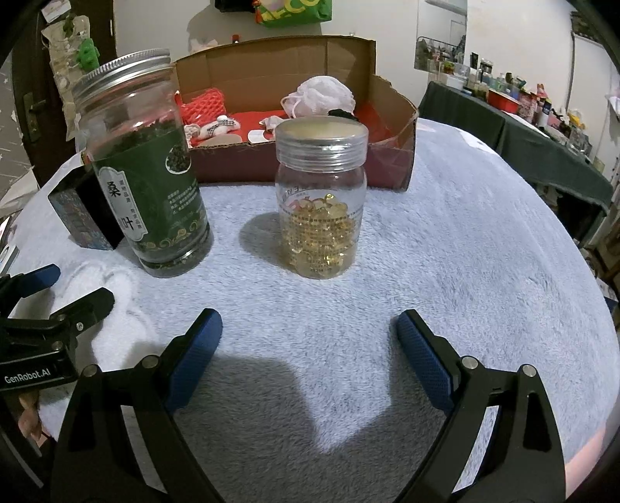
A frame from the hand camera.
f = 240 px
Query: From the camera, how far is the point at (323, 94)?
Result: It's about 26.9 cm away.
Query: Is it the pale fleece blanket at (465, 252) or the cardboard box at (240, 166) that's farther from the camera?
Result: Probably the cardboard box.
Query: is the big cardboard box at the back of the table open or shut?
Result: it's open, with things showing inside.
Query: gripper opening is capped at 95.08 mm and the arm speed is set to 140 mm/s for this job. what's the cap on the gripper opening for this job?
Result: the gripper opening is capped at 95.08 mm.
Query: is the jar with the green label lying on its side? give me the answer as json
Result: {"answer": "no"}
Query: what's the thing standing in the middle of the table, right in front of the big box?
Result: a clear jar with gold bits inside
